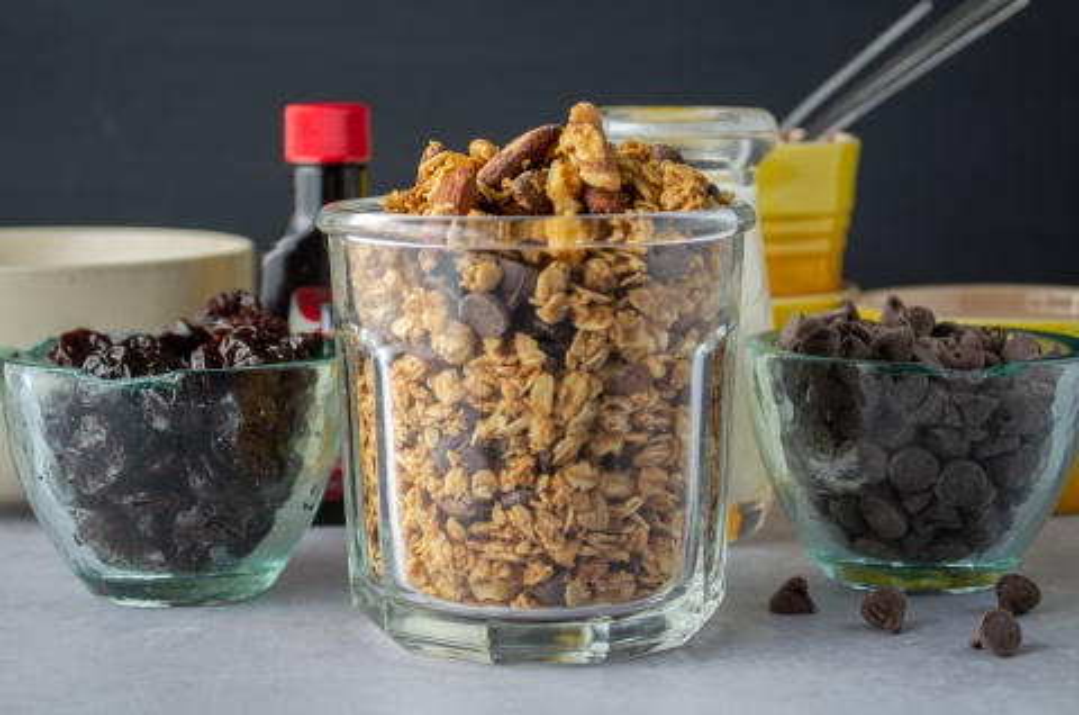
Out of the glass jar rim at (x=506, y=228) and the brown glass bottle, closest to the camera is the glass jar rim.
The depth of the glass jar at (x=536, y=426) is 62.3 cm.
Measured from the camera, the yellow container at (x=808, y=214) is 85.9 cm away.
